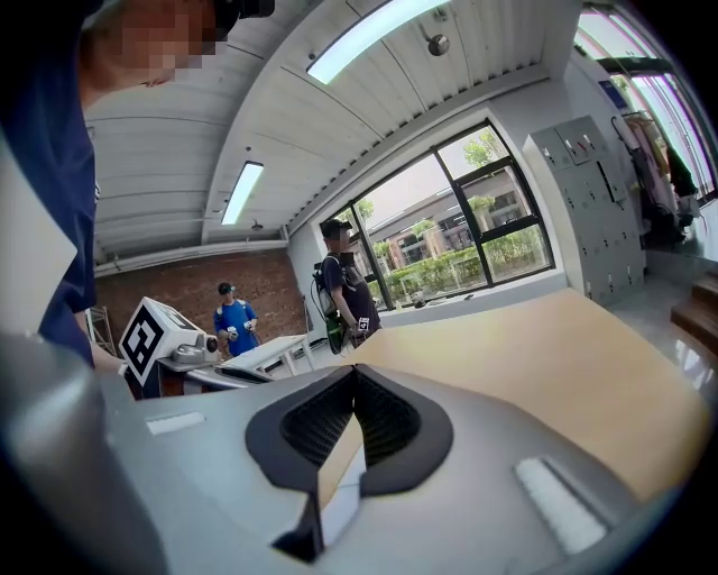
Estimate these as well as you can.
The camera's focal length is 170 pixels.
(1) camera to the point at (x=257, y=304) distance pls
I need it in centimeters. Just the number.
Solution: 306.6
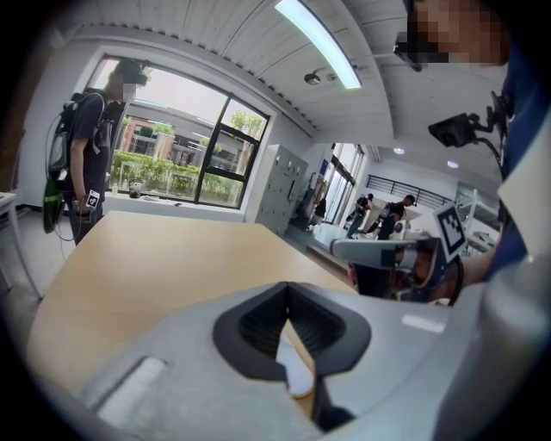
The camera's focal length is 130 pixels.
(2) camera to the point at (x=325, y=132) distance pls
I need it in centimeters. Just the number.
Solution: 268.4
